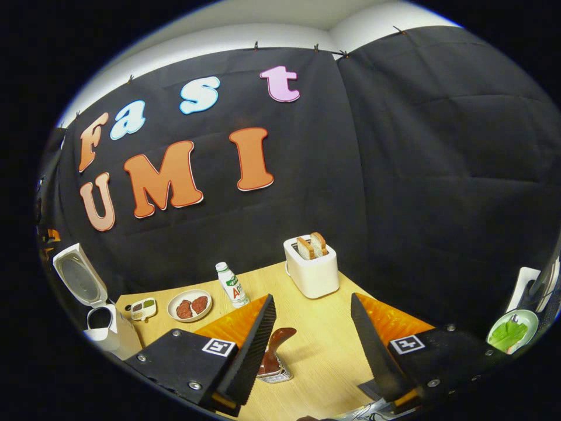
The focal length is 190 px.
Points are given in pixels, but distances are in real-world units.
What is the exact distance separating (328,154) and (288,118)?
10.82 inches

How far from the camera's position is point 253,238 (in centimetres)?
83.8

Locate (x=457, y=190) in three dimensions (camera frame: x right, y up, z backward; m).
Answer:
(0.581, 0.083, -0.411)

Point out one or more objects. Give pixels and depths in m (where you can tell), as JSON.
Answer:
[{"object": "cooker", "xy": [101, 327]}, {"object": "brown wooden spoon", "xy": [276, 345]}, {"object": "holder", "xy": [273, 371]}, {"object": "counter", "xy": [320, 351], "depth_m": 0.307}, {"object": "bottle", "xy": [231, 285], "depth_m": 0.506}, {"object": "small dish", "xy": [143, 309]}]

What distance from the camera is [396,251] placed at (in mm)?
739

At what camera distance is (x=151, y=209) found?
26.97 inches

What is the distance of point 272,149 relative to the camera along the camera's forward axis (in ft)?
2.59

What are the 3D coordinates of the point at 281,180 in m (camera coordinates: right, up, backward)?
(0.005, 0.152, -0.827)

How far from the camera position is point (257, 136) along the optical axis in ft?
2.49

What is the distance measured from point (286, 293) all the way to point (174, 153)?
763 mm

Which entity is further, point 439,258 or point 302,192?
point 302,192

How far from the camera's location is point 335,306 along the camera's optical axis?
0.45m

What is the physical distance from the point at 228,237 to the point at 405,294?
3.017 ft

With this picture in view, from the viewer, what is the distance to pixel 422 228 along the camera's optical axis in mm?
584

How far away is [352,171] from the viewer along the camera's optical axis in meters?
0.90

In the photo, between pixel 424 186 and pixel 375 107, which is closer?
pixel 424 186

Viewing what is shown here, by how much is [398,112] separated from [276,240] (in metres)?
0.85

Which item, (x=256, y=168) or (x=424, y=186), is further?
(x=256, y=168)
